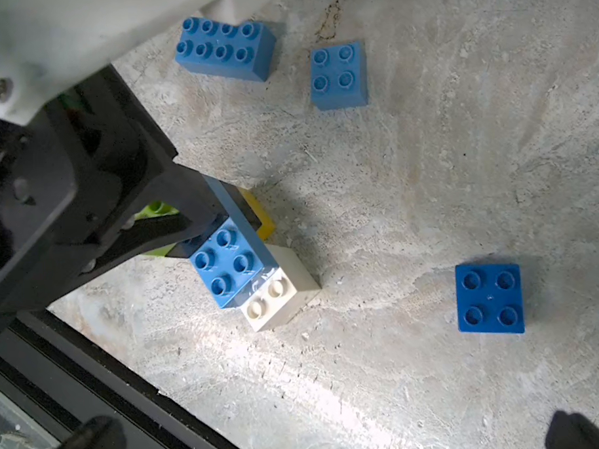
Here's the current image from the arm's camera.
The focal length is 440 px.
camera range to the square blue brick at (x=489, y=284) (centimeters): 22.8
